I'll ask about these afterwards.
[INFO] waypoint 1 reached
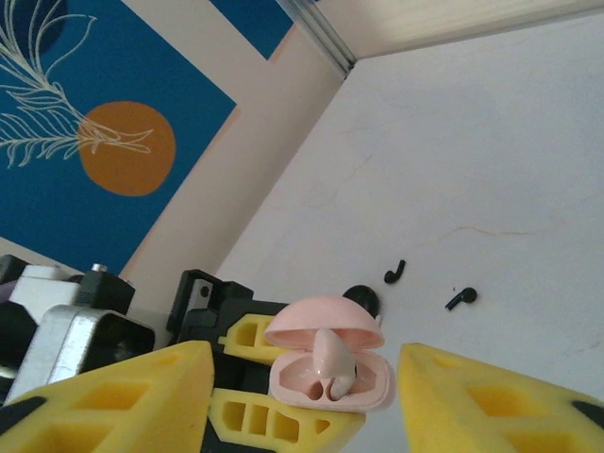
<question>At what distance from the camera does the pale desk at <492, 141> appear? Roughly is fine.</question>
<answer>~43 cm.</answer>
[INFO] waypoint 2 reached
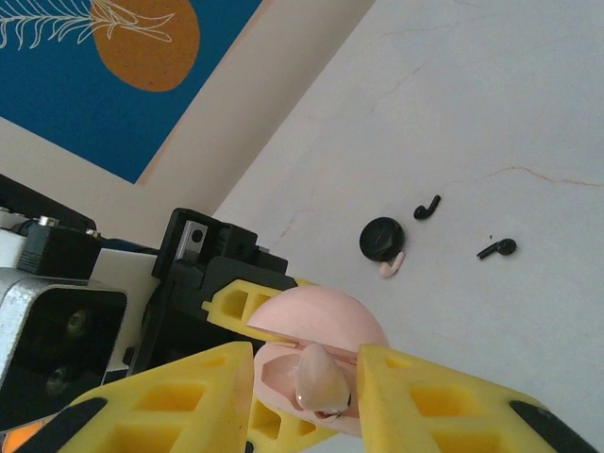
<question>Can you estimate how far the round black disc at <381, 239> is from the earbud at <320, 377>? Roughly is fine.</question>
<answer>~31 cm.</answer>
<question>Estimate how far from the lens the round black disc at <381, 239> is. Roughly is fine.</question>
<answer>~38 cm.</answer>
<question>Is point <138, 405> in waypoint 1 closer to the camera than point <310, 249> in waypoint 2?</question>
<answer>Yes.</answer>
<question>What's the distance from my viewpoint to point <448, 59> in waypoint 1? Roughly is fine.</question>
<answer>~56 cm.</answer>
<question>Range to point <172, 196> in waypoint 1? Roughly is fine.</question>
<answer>~70 cm.</answer>
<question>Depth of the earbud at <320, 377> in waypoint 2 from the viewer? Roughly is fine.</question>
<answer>~9 cm.</answer>
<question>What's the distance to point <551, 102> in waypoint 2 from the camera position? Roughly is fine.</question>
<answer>~34 cm.</answer>
